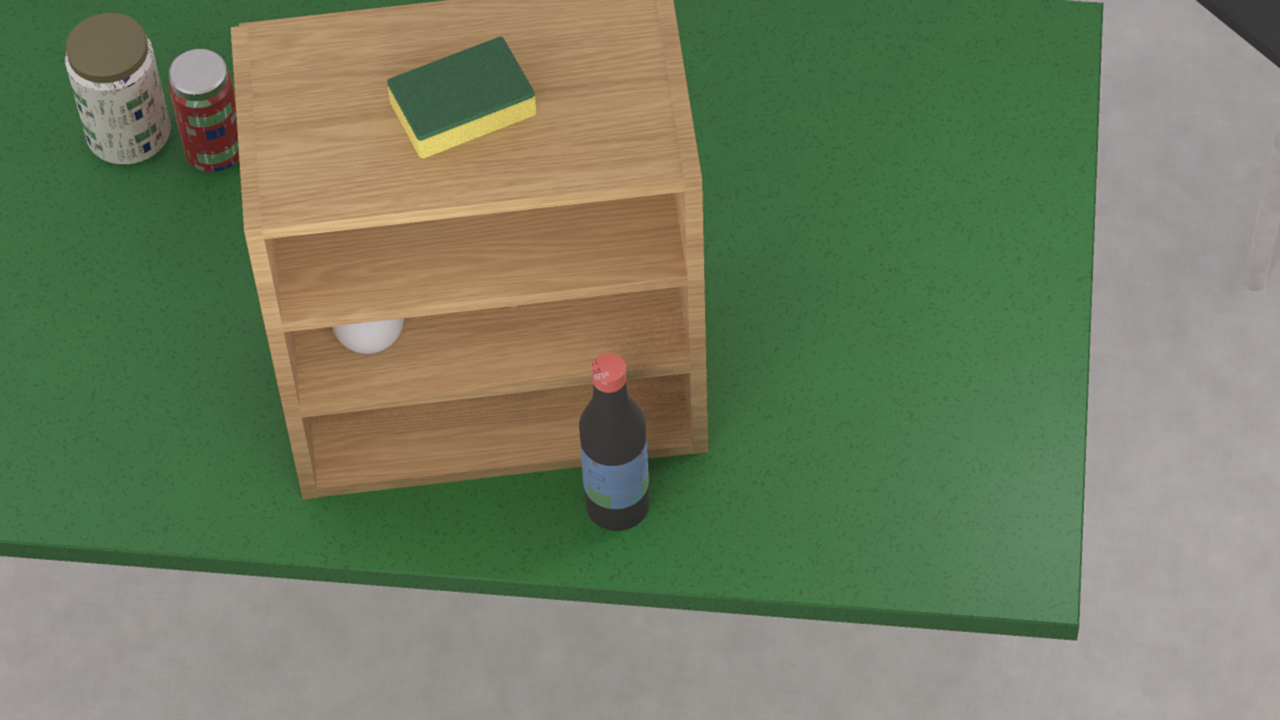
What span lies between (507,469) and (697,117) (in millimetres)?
456

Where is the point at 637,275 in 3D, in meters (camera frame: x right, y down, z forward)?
(-0.002, -0.073, 2.919)

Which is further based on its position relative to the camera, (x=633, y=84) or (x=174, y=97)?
(x=174, y=97)

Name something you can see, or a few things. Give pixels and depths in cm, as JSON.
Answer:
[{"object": "bottle", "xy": [613, 450], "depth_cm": 300.0}, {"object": "sponge", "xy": [461, 97], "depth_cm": 281.8}]

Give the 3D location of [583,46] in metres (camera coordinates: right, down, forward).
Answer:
(-0.048, -0.269, 2.883)

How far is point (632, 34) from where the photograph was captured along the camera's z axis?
288.9cm

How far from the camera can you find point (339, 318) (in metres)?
2.91

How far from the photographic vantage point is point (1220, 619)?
3.99 meters

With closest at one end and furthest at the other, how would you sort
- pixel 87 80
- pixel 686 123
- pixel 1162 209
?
pixel 686 123 → pixel 87 80 → pixel 1162 209

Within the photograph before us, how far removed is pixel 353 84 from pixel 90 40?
0.50 metres

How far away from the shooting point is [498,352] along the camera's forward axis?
3.05 meters

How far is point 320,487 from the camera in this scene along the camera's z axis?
313.5 centimetres

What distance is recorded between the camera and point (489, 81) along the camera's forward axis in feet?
9.27

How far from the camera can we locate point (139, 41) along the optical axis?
3.27 m

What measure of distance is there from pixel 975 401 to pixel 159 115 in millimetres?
857

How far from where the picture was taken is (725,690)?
3.96 m

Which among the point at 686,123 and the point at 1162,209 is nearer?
the point at 686,123

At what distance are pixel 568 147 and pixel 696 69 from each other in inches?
24.08
